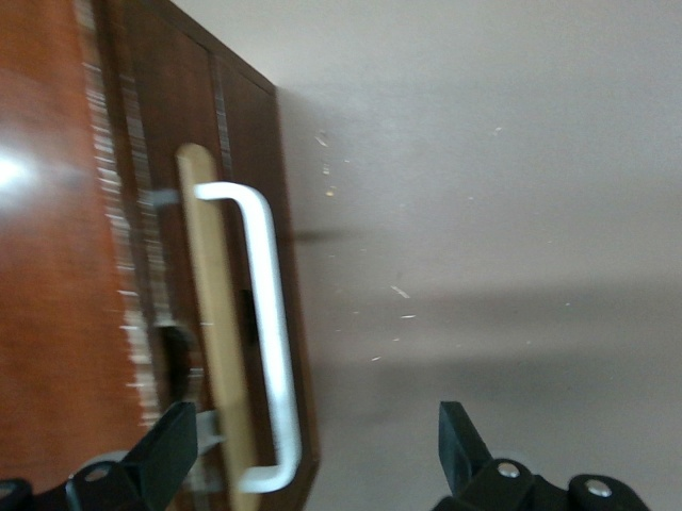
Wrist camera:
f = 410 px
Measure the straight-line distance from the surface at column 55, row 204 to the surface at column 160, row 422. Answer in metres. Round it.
about 0.09 metres
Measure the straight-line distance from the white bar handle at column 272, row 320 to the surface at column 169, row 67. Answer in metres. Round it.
about 0.13 metres
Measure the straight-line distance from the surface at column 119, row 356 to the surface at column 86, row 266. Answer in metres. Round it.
about 0.04 metres
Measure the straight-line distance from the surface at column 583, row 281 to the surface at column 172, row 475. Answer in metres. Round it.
about 0.32 metres
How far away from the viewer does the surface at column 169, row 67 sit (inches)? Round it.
about 7 inches
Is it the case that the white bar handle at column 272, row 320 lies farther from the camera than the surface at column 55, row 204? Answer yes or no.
yes
